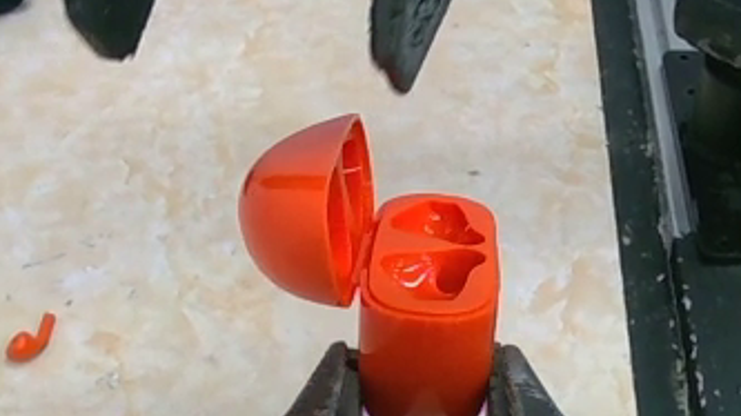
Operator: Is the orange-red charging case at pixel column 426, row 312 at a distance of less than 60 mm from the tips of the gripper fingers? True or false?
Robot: true
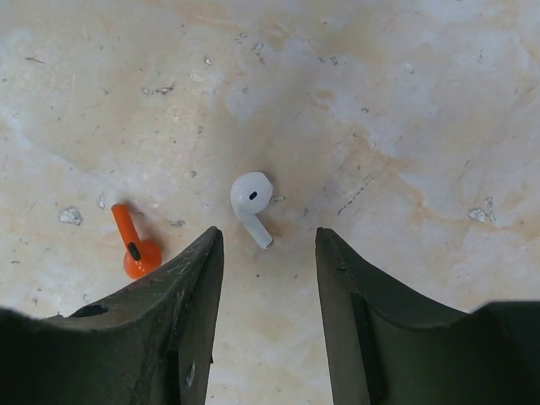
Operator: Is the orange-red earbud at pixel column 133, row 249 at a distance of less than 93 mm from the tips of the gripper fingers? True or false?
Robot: true
